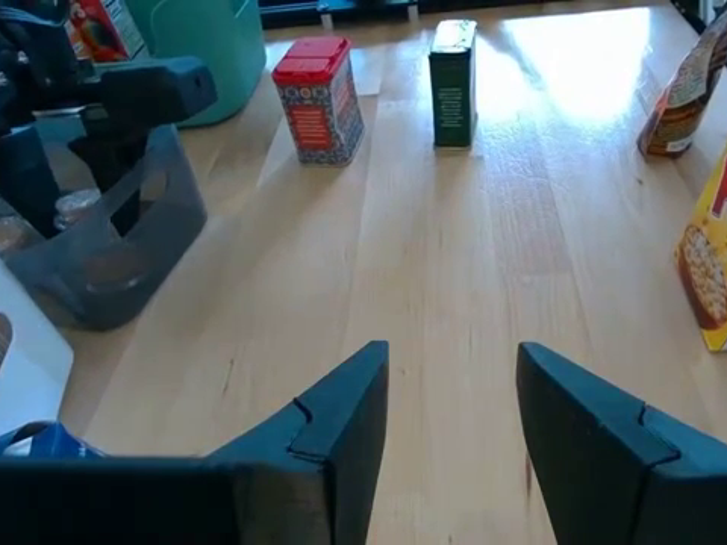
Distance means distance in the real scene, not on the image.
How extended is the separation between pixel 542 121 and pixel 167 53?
32.3 cm

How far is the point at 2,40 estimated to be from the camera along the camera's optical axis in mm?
252

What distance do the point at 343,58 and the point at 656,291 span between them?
0.918ft

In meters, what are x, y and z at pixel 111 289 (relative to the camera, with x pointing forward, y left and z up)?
(0.324, 0.158, -0.011)

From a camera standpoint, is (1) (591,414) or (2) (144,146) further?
(2) (144,146)

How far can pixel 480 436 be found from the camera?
240 millimetres

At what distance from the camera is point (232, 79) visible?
0.473 m

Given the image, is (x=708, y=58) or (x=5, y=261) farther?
(x=708, y=58)

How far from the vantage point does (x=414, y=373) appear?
0.271 m

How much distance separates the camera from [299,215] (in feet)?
1.249

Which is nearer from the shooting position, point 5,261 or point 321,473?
point 321,473

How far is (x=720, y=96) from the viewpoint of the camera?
0.401 meters

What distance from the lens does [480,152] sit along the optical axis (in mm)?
398

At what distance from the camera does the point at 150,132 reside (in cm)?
29.9

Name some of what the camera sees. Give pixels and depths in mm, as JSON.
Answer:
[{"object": "dark green tin", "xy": [450, 79], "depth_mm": 360}, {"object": "red tin", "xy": [320, 99], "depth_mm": 369}, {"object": "brown packet", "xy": [682, 99], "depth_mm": 321}]

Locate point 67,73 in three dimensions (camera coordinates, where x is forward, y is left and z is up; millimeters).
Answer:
(270, 154, 104)

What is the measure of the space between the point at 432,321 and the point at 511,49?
365 mm

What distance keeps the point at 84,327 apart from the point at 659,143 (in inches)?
16.71
